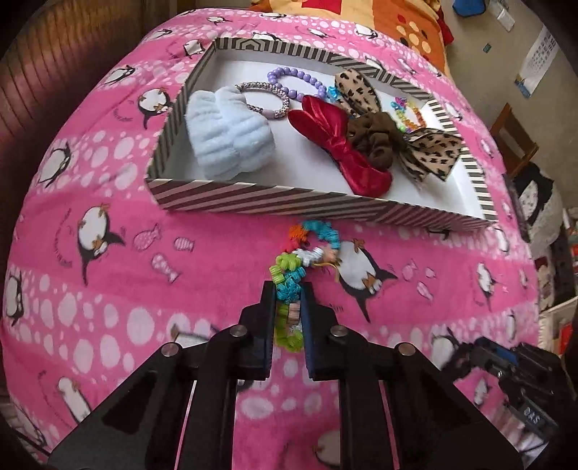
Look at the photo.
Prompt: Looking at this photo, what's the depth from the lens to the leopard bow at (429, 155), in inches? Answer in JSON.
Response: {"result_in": 6.7}

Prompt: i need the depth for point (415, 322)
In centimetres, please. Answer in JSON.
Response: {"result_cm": 14.5}

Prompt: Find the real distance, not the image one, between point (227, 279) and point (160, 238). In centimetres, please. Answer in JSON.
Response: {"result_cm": 5.2}

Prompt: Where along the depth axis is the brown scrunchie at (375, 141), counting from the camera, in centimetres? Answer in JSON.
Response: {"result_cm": 15.9}

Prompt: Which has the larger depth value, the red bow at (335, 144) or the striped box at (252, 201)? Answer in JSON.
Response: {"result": "red bow"}

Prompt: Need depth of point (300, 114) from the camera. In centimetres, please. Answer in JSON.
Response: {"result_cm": 14.1}

